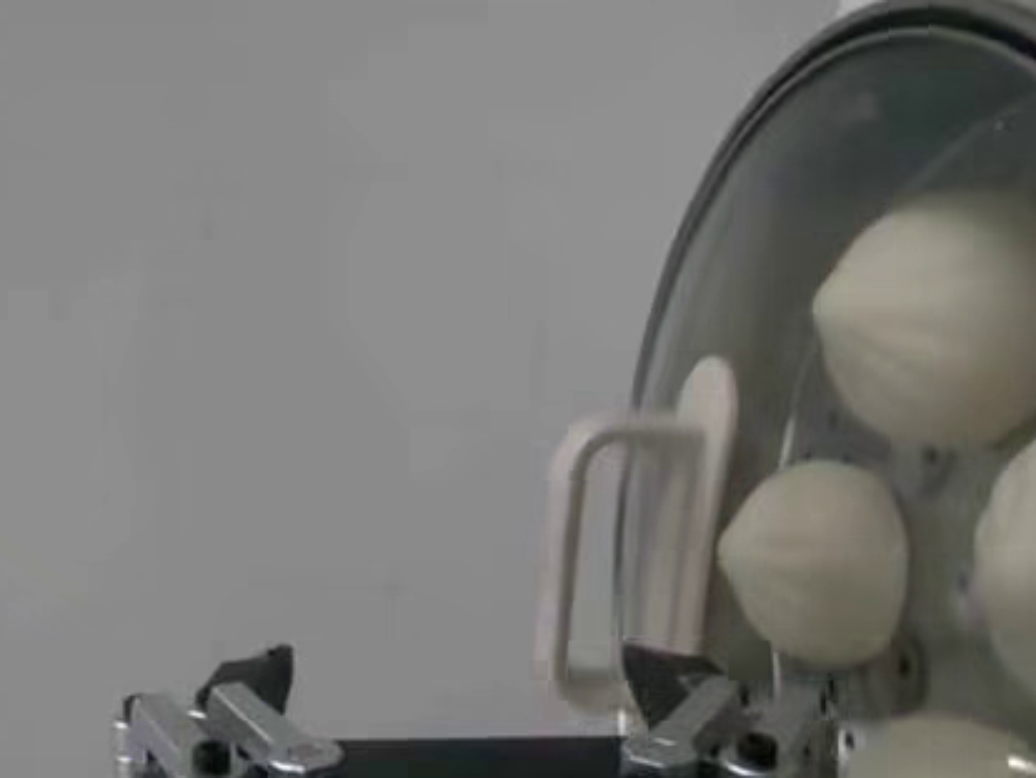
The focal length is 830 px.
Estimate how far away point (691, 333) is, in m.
0.330
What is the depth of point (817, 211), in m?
0.271
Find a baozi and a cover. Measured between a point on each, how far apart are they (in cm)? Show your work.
Baozi: pixel (947, 283), depth ~ 22.6 cm
Cover: pixel (734, 301), depth ~ 31.3 cm
Gap across the image ~ 2.9 cm
Depth gap = 31.3 - 22.6 = 8.7 cm
Straight-line distance = sqrt(gap across the image**2 + depth gap**2) = sqrt(2.9**2 + 8.7**2) = 9.2 cm
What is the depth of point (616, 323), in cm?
53.7
